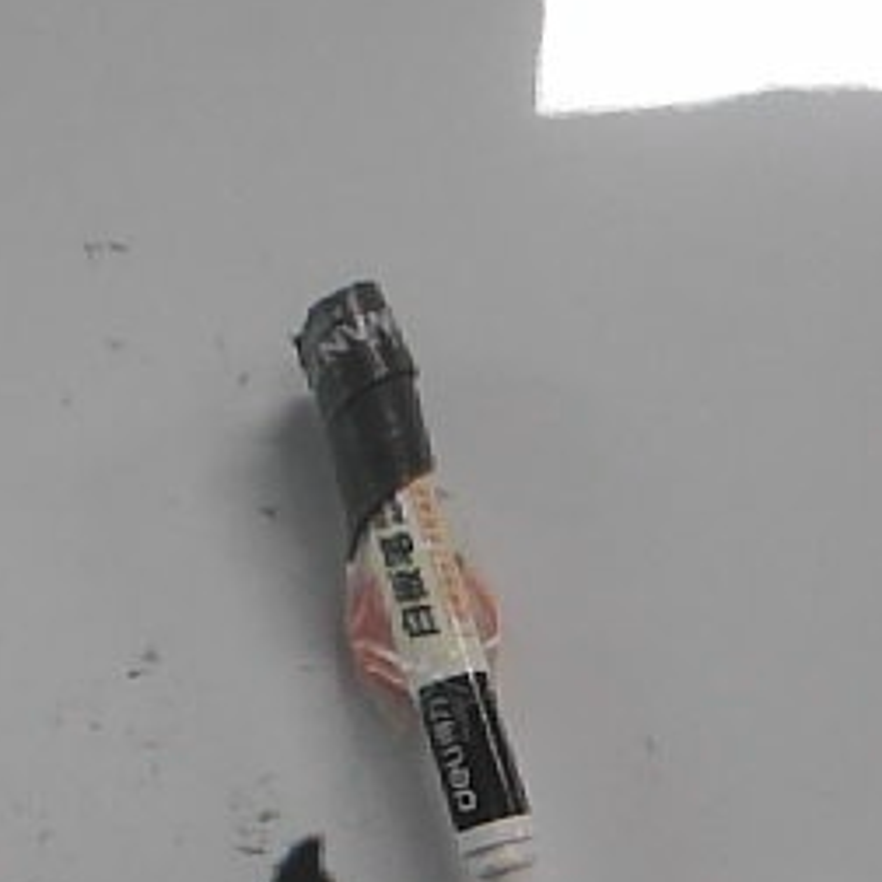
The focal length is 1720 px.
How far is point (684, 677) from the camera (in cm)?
34.0
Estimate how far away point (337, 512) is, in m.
0.352
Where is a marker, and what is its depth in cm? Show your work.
Position in the image: (418, 607)
Endpoints: (347, 289), (478, 876)
Size in the image = √((478 − 347)² + (876 − 289)²) = 601 px
Physical size ≈ 11.4 cm
Depth = focal length × physical size / size in the image = 1720 × 11.4 / 601 = 32.6 cm
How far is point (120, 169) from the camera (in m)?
0.372
